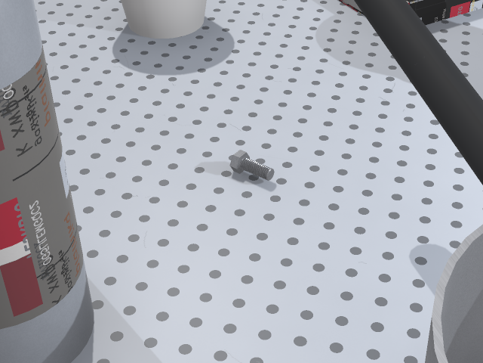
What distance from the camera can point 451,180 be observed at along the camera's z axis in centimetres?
47.3

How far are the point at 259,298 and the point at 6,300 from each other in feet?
0.43

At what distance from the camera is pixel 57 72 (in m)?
0.59

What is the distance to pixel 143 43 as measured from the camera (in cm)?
62.6

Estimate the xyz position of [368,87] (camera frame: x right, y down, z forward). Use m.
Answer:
(0.093, -0.069, 0.564)

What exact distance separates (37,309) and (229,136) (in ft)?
0.71

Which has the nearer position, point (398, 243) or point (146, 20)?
point (398, 243)

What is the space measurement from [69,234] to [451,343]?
0.552 ft

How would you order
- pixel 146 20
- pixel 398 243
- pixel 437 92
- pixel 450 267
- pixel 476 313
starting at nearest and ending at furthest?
pixel 450 267
pixel 476 313
pixel 437 92
pixel 398 243
pixel 146 20

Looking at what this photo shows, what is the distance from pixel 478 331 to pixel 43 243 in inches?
7.41

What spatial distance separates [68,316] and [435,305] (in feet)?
0.56

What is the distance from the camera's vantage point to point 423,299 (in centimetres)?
39.5

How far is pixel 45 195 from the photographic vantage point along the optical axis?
1.024ft

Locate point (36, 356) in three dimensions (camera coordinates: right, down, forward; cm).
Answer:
(-9.2, 7.9, 34.8)

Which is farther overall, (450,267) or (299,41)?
(299,41)

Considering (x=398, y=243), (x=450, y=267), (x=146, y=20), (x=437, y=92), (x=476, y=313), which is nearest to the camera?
(x=450, y=267)

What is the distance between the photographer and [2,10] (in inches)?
10.34

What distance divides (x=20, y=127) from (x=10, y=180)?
0.070 feet

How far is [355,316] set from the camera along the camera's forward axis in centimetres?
38.6

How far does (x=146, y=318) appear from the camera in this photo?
388 mm

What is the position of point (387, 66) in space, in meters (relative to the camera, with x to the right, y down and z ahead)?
(0.111, -0.088, 0.589)

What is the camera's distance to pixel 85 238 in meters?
0.44

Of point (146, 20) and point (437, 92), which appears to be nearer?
point (437, 92)
